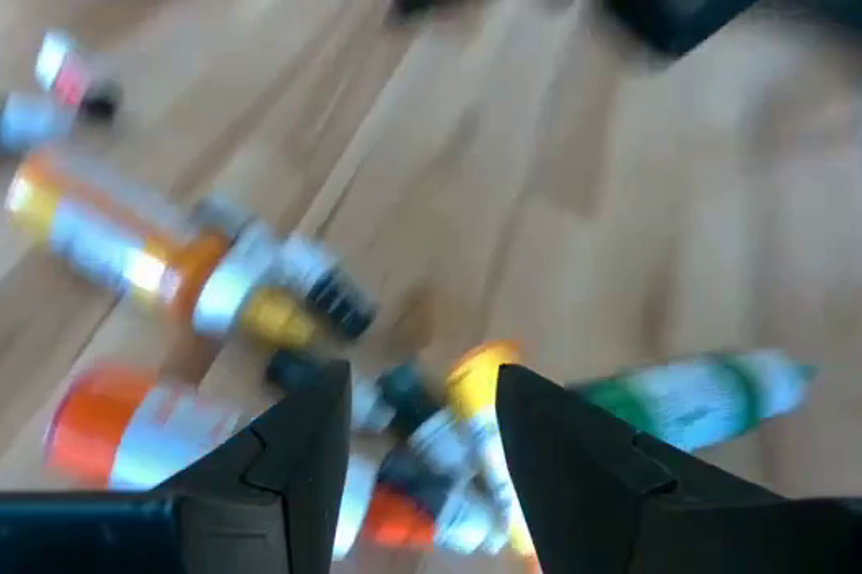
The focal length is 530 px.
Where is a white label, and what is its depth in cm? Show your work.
Position in the image: (683, 397)
Endpoints: (677, 364), (703, 446)
Apparent span = √((703 - 677)² + (446 - 364)²) = 86 px
True span ≈ 3.2 cm
Distance from the camera = focal length × true span / apparent span = 530 × 3.2 / 86 = 19.7 cm
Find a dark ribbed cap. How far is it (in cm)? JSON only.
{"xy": [341, 304], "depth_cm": 20.7}
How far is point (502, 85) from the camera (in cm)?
31.9
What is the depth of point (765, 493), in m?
0.060
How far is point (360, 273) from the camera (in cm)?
23.4
